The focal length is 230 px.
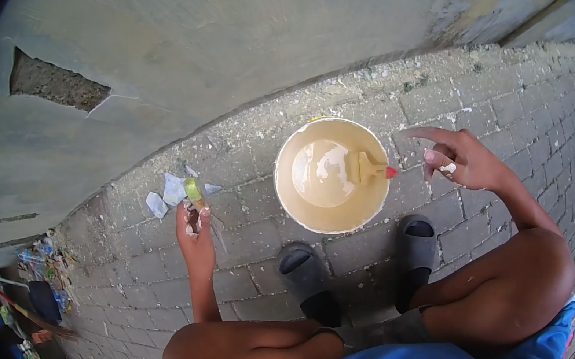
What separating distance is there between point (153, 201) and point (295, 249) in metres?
0.432

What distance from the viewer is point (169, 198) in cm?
58.7

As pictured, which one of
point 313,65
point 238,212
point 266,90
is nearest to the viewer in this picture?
point 313,65

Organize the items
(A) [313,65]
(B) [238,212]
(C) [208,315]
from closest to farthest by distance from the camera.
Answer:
1. (C) [208,315]
2. (A) [313,65]
3. (B) [238,212]

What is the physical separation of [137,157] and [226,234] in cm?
33.3

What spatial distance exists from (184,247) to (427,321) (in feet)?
1.370

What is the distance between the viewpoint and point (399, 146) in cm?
52.4

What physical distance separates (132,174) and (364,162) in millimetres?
670

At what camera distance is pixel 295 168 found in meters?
0.545

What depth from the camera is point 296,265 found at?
544 mm

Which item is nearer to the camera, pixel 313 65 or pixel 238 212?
pixel 313 65

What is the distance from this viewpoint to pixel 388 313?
515mm

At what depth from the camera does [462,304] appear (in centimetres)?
20.5

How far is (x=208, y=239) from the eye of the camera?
354 millimetres

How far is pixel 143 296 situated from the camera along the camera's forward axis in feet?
2.030

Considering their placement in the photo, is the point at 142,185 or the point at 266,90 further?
the point at 142,185

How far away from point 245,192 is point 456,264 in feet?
2.121

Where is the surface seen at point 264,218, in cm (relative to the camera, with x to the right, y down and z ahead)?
(-6.0, 10.1, 57.6)

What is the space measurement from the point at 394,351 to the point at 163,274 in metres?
0.683

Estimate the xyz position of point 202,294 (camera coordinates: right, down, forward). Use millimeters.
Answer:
(-150, 198, 334)

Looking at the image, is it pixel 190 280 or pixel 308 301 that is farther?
pixel 308 301

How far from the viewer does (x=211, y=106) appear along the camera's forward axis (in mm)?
452

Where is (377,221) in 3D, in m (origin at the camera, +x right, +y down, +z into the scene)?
(0.226, 0.109, 0.535)
